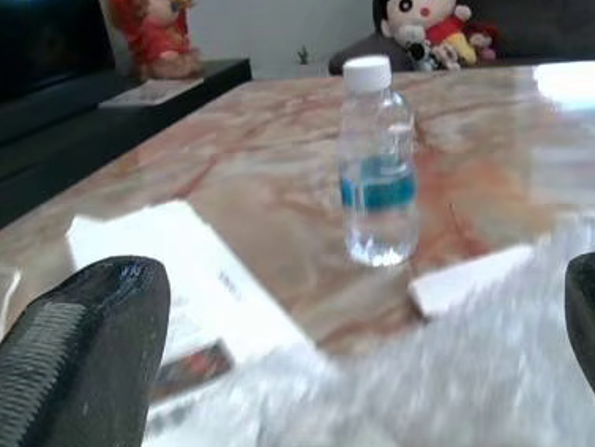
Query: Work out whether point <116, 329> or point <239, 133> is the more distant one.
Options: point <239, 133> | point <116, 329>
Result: point <239, 133>
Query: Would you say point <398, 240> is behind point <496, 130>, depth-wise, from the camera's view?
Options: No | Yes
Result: No
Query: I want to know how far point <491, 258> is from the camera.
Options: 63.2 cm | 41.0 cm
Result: 41.0 cm
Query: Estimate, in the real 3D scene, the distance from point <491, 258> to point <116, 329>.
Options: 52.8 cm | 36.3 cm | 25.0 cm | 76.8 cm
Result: 36.3 cm
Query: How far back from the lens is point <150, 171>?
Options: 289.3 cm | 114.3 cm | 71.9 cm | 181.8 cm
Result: 71.9 cm
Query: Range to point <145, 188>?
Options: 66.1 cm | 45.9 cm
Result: 66.1 cm
